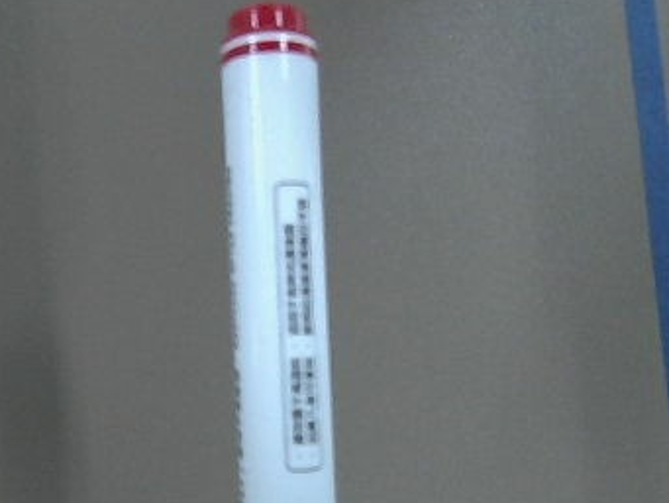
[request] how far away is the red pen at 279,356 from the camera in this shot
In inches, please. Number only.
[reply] 5.2
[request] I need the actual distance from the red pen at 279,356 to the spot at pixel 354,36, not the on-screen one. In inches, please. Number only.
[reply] 6.3
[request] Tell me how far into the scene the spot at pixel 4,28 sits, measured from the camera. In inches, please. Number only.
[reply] 9.8
